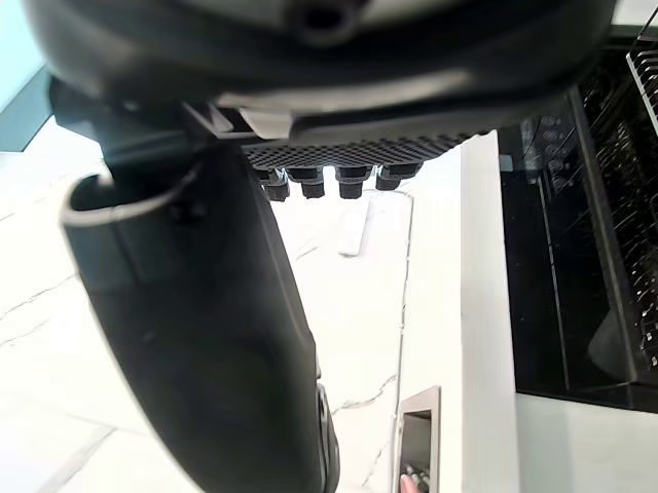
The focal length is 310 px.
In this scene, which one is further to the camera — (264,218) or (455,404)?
(455,404)

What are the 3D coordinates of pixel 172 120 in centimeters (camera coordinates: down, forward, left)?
(-2.1, 5.1, 2.7)

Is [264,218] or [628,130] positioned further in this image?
[628,130]

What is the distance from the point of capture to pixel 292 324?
66 mm

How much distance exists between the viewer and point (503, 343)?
0.241 metres

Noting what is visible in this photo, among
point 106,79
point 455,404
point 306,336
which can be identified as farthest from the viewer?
point 455,404

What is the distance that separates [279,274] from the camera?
63mm

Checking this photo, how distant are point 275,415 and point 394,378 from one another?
2.486ft

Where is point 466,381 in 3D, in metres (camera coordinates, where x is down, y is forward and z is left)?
(0.097, 0.230, -0.098)

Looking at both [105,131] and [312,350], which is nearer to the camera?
[105,131]

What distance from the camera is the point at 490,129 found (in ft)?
0.214

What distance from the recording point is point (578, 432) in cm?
23.5

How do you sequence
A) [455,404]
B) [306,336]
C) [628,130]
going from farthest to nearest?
[628,130]
[455,404]
[306,336]

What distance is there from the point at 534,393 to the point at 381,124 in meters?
0.281

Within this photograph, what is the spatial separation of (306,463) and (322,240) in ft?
2.958

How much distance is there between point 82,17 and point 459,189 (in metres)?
0.314

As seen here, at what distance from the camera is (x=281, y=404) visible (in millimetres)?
64

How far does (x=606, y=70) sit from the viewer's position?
1.462ft

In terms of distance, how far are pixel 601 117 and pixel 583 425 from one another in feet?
1.316

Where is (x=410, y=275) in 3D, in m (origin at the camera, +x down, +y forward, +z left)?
(0.070, 0.863, -0.213)

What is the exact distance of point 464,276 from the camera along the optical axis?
0.876 feet

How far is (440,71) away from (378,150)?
39 millimetres

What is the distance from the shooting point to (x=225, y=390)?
0.056 metres
